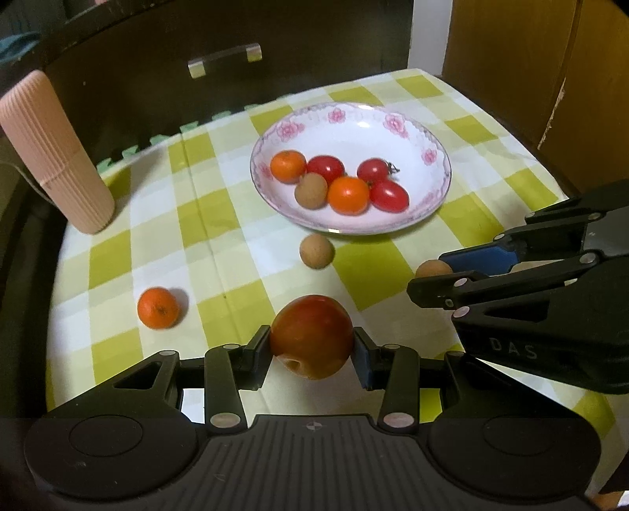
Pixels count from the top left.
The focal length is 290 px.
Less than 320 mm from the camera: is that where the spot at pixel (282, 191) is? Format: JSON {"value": true}
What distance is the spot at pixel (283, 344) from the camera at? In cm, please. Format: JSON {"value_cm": 12.6}
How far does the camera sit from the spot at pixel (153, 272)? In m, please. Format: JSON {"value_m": 0.231}
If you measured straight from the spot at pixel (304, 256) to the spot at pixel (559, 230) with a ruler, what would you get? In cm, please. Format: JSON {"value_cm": 17.0}
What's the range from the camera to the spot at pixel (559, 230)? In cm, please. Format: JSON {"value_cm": 10.8}
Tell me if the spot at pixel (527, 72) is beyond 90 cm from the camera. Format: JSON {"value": false}
